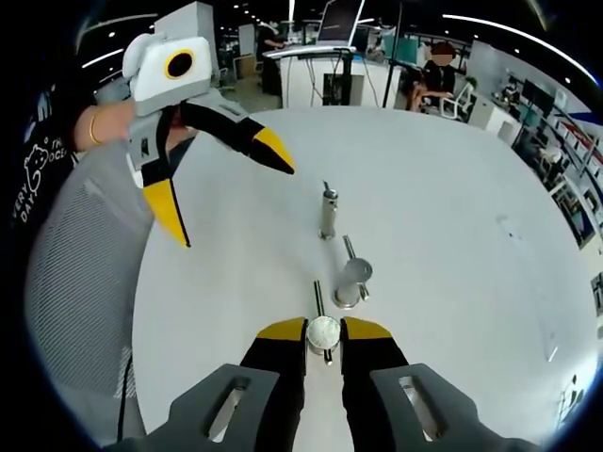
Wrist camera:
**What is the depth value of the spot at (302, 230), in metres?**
0.228 metres from the camera.

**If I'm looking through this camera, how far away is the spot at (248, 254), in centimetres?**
The spot at (248, 254) sits about 20.8 centimetres away.

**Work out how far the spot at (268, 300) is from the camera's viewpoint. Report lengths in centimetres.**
Estimated at 17.9 centimetres.

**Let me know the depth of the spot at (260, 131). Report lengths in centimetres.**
About 15.4 centimetres.

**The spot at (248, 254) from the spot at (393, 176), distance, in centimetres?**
They're about 24.0 centimetres apart.

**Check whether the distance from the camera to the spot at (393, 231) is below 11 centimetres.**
No

